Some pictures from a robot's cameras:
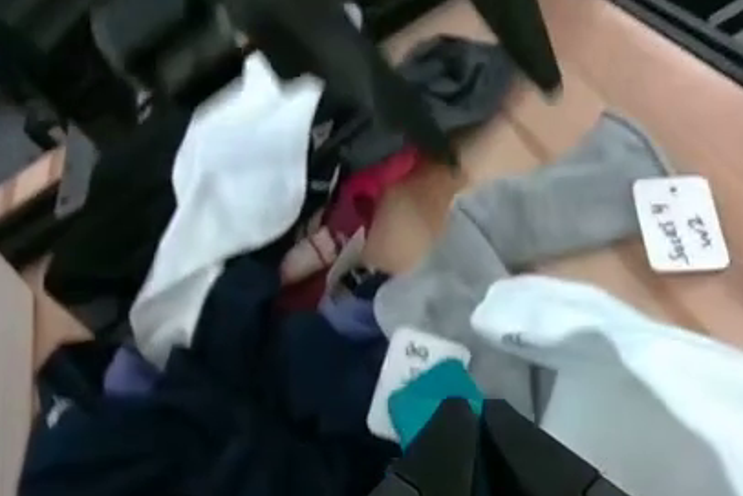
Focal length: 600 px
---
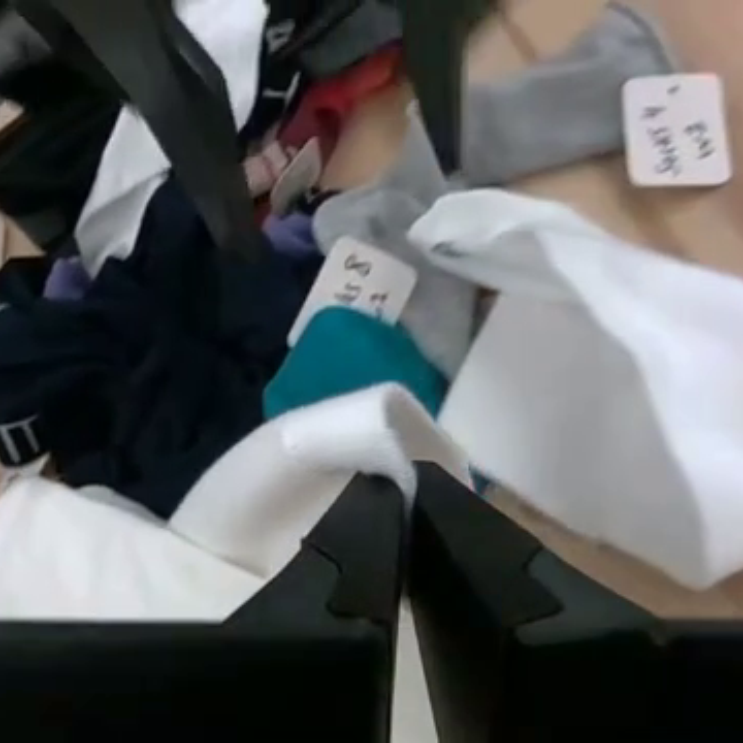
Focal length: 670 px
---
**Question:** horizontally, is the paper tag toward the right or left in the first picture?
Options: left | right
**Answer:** right

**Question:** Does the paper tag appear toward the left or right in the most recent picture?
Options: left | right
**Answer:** right

